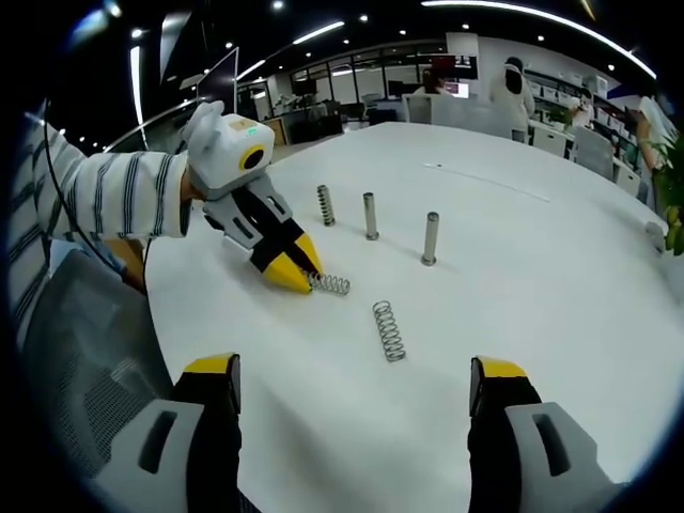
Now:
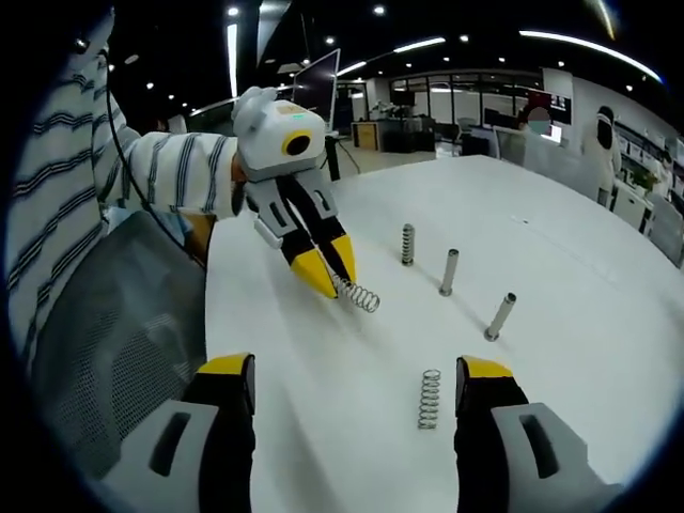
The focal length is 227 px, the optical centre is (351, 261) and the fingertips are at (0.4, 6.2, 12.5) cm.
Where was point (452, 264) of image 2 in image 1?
[371, 208]
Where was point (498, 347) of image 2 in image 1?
[439, 269]
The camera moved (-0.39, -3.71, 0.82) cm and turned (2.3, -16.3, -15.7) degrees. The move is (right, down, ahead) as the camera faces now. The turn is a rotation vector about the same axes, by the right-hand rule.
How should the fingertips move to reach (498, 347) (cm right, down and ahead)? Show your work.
Same point in image 1: (439, 269)
Lens distortion: too large to triangulate
Depth ≈ 18.2 cm
Right of the camera ≈ 15.0 cm
Down from the camera ≈ 8.8 cm
Offset = (right, down, depth) - fingertips = (15.0, 8.8, 18.2) - (0.4, 6.2, 12.5) = (14.6, 2.6, 5.7) cm
Between the fingers? no
